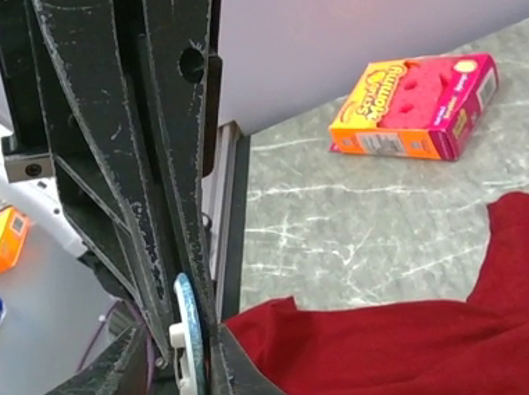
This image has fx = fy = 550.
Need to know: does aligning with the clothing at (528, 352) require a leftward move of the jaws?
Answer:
No.
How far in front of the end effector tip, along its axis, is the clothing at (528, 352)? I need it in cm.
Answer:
~12 centimetres.
